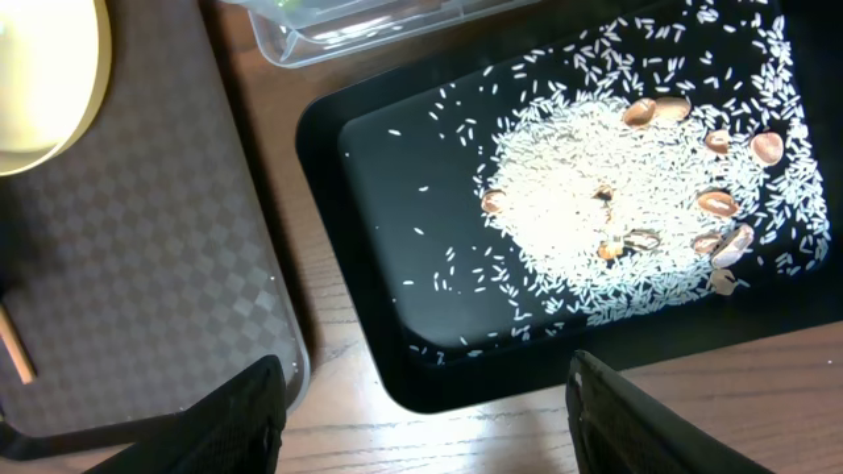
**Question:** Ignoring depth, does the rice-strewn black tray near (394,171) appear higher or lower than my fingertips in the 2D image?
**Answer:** higher

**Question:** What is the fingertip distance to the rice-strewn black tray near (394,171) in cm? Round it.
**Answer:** 18 centimeters

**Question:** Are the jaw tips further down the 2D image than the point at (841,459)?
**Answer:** no

